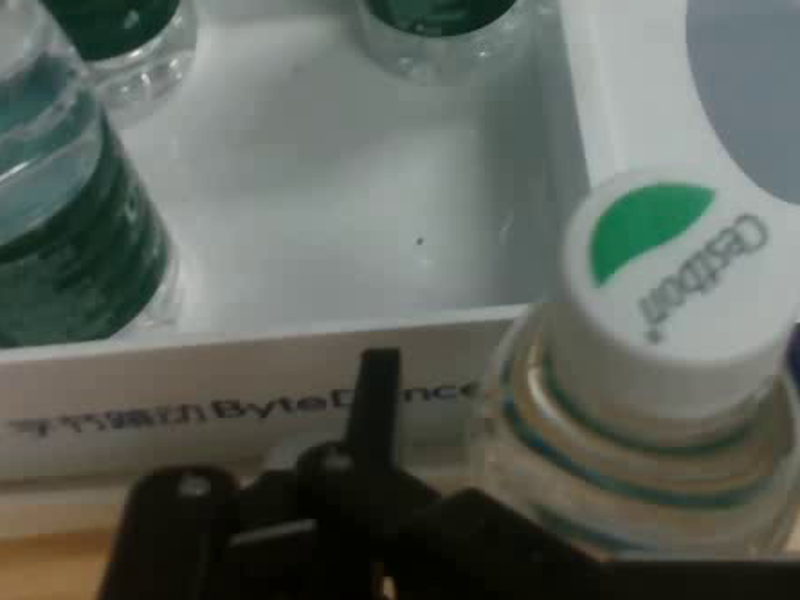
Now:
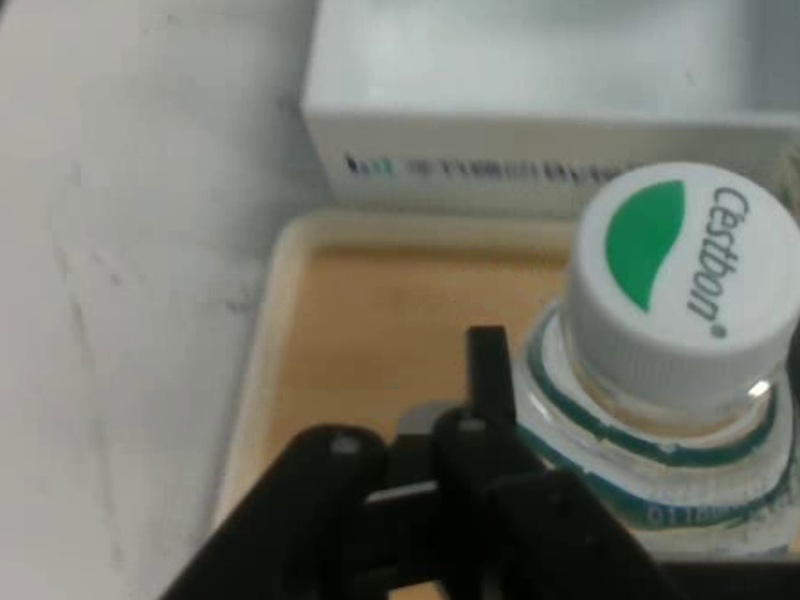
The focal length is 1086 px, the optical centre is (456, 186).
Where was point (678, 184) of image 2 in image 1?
out of view
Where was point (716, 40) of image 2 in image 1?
[447, 189]
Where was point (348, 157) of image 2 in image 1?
out of view
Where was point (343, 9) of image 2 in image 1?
out of view
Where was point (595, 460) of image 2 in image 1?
out of view
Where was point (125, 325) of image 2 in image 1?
out of view
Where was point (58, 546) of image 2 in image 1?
out of view
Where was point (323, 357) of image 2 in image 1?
out of view
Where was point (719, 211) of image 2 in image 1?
out of view
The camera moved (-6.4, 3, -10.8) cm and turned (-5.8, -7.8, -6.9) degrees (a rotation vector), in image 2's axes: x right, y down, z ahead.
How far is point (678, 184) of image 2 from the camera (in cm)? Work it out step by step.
In image 1: out of view, so can't triangulate
Estimated depth ~ 15.9 cm
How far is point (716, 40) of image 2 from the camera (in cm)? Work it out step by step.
In image 1: (447, 189)
Lens distortion: small
Corrected for the turn = (447, 189) rotated by (5.8, 7.8, 6.9) degrees = (602, 86)
Shift in x = 602 - 716 = -114 px
Pixels from centre = 602 - 456 = 146 px
Depth = (focal length * move right - pixels from centre * move ahead) / shift = (1086 * (-6.4) - 146 * (-10.8)) / (-114) = (-6950.4 - (-1576.8)) / (-114) = -5373.6 / (-114) = 47.1 cm
